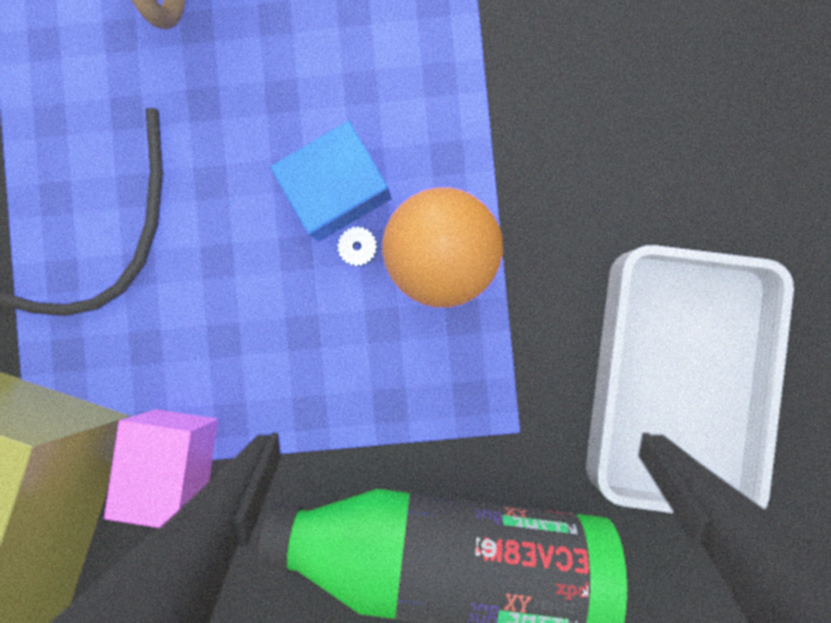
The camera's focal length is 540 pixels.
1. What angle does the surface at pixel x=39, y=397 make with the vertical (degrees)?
Around 0 deg.
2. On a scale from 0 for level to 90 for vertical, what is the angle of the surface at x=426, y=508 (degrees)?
Around 72 deg.
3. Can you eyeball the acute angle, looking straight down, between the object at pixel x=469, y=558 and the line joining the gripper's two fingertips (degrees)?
Around 7 deg.
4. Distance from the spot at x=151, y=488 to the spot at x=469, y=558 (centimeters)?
Around 15.0 cm.
